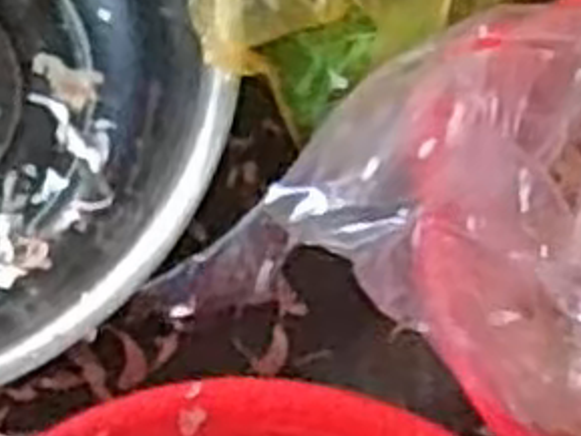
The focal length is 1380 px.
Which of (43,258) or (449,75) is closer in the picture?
(449,75)

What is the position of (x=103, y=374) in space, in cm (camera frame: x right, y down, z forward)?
(-9.9, 8.3, 72.8)

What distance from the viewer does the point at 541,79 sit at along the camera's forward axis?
2.093 ft

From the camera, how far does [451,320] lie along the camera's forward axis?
61.7 centimetres

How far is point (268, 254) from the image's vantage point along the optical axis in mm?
655

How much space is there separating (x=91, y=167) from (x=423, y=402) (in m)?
0.218

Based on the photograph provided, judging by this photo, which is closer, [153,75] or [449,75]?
[449,75]

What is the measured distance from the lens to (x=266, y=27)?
2.188ft

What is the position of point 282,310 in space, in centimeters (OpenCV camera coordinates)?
(-0.5, 4.9, 74.5)

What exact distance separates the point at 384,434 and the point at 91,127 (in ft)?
0.828

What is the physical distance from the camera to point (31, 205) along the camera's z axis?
745mm

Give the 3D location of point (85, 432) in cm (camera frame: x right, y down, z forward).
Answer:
(-8.9, 9.4, 59.9)

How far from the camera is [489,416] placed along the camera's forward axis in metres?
0.626

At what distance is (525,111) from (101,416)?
0.236 metres

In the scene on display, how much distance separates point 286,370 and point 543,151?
0.636 ft

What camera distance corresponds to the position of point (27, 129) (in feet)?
2.495

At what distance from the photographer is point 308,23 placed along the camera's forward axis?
0.683 meters

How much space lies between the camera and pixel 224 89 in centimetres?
65.9

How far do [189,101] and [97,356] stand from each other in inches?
5.79

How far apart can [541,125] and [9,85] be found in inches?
11.85
